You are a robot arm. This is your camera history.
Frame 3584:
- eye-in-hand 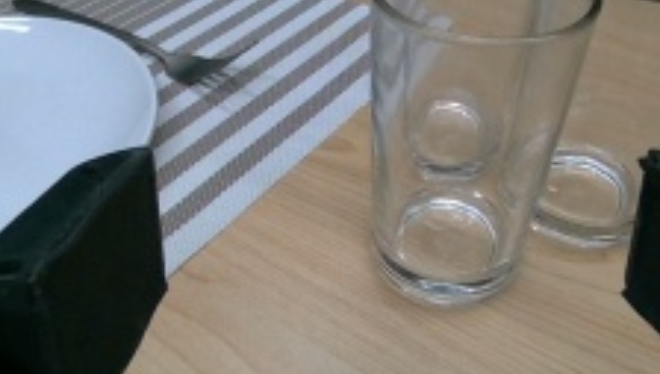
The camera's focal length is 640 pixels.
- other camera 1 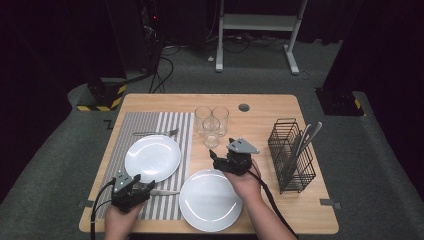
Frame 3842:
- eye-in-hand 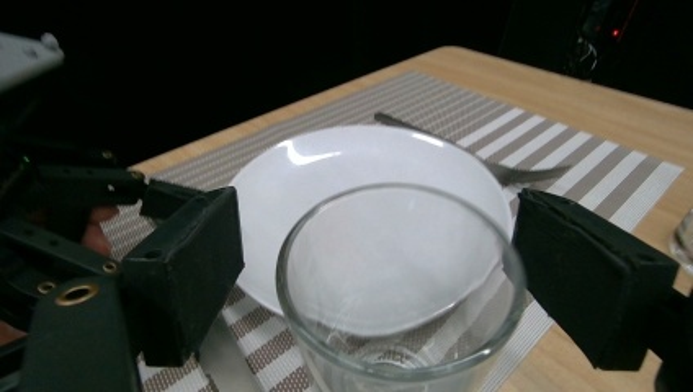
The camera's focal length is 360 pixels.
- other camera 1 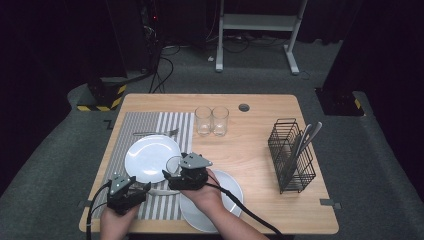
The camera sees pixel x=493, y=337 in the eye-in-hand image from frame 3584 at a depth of 220 mm.
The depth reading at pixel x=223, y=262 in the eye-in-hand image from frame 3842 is 86 mm.
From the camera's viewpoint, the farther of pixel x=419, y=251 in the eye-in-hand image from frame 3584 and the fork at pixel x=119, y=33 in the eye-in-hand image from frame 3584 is the fork at pixel x=119, y=33 in the eye-in-hand image from frame 3584.
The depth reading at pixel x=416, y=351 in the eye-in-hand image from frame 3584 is 217 mm.
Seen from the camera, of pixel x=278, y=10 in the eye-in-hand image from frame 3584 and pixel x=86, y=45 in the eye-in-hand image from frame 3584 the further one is pixel x=278, y=10 in the eye-in-hand image from frame 3584.
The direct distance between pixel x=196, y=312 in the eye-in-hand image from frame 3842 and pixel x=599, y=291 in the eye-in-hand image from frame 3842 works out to 82 mm.
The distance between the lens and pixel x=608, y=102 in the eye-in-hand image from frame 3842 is 384 mm.
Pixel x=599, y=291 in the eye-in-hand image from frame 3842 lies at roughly 71 mm from the camera.
